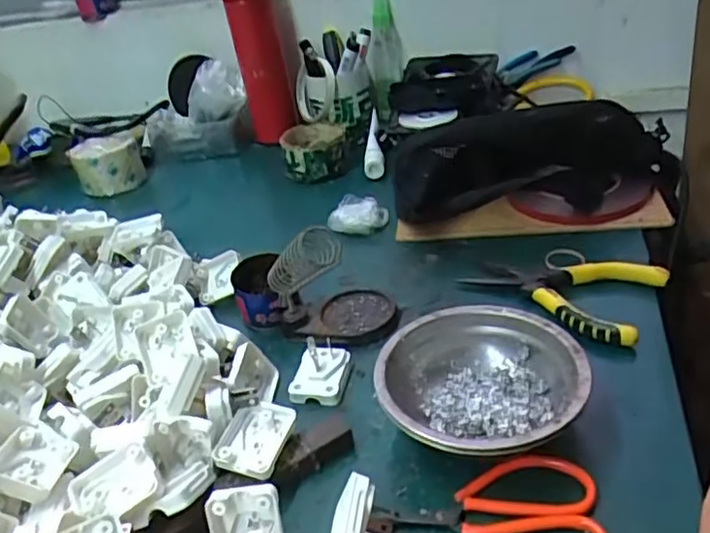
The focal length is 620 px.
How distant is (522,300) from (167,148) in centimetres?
56.3

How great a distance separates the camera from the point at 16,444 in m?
0.378

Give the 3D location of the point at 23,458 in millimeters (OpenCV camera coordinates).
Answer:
(-200, 116, 374)

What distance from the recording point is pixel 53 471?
37.8cm

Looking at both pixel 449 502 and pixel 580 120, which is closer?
pixel 449 502

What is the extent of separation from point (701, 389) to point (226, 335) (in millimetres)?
692

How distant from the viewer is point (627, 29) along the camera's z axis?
62.7cm

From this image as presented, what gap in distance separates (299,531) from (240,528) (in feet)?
0.131

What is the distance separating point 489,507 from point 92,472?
0.232 metres

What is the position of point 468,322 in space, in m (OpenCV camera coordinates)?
(0.080, 0.039, 0.436)

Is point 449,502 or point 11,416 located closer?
point 449,502

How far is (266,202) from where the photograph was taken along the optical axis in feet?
2.816

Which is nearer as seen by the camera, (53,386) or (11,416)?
(11,416)

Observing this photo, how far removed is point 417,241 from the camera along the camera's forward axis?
1.955ft

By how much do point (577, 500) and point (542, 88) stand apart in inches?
18.12

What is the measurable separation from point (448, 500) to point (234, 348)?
0.194 metres

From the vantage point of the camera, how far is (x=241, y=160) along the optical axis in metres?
0.834

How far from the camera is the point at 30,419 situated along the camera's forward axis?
16.97 inches

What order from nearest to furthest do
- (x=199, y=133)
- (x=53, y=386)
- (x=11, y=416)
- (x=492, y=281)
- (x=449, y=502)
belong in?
(x=449, y=502) < (x=11, y=416) < (x=53, y=386) < (x=492, y=281) < (x=199, y=133)

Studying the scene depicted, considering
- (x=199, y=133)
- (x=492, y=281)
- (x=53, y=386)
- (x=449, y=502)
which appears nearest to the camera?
(x=449, y=502)

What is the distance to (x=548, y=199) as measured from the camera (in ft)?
1.817

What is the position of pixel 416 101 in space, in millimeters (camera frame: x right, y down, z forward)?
(63, -172, 646)

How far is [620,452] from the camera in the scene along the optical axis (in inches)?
14.44
